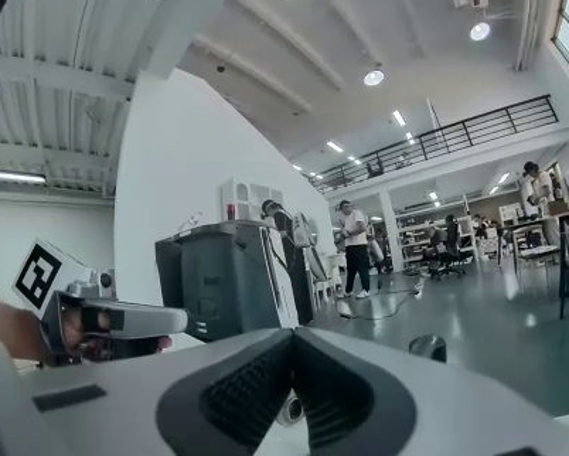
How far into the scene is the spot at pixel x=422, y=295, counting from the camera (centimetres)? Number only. 250.8
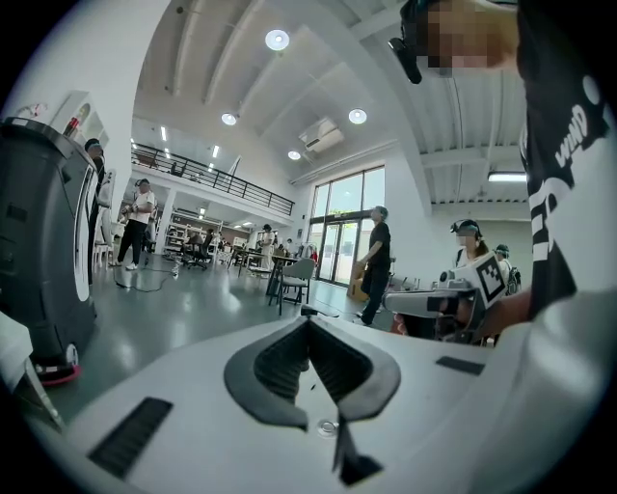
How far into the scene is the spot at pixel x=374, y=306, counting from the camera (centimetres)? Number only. 189.7
